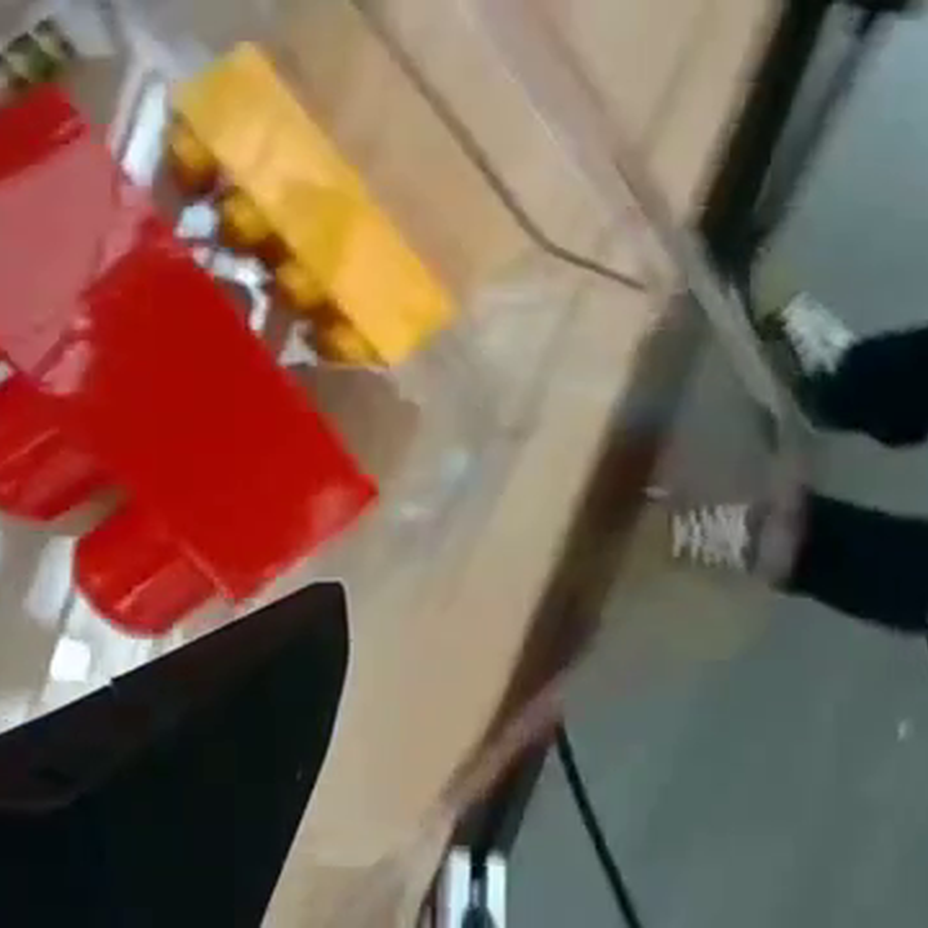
Query: Teleop here, how wide is the yellow block at pixel (310, 210) so I can set the jaws?
Result: 0.029 meters
Query: Compute the depth of the red block at pixel (101, 362) in camera coordinates.
Result: 0.155 meters
